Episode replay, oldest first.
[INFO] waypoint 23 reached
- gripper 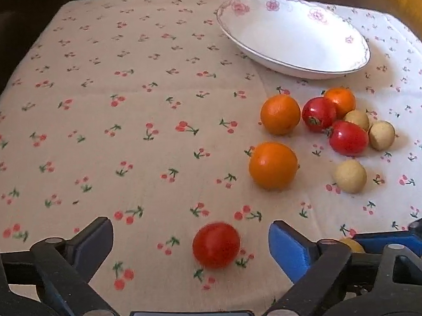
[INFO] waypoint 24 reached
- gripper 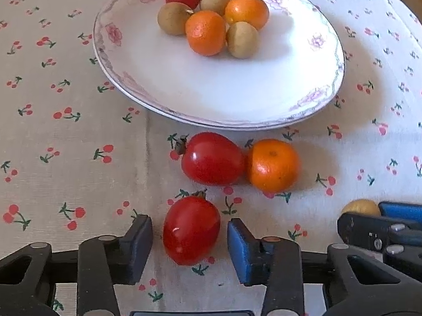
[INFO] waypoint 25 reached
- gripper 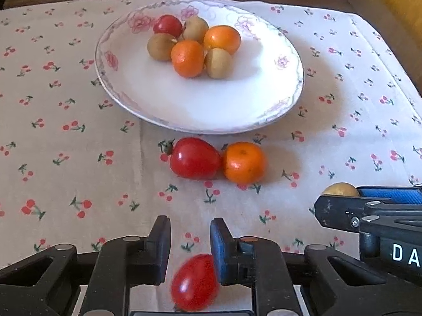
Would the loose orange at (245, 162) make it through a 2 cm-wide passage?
no

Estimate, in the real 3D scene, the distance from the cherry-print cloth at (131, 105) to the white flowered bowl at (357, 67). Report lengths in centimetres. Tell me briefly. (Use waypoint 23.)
roughly 23.2 cm

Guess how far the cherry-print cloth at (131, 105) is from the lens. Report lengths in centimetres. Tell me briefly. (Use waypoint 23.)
Estimated at 27.3 cm.

